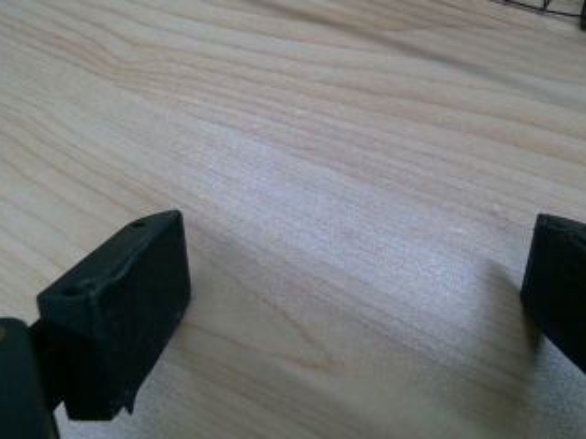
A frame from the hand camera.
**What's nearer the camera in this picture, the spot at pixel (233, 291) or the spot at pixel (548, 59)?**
The spot at pixel (233, 291)

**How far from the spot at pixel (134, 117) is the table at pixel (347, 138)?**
About 6.8 cm

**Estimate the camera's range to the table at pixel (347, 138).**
About 12.1 cm

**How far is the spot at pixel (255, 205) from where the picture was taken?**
About 11.3 cm

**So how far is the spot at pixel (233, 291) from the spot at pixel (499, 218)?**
About 7.4 cm

